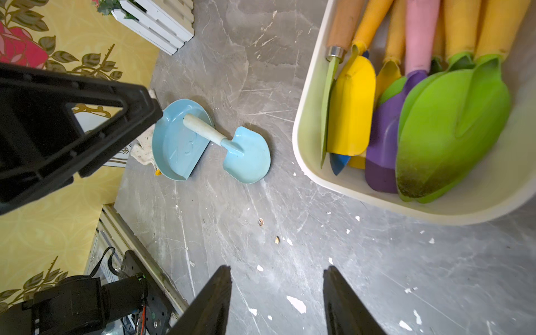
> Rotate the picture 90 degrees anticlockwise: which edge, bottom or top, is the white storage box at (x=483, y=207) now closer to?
Top
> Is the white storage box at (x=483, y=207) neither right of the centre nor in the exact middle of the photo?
No
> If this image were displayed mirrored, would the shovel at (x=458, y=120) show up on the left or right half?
Left
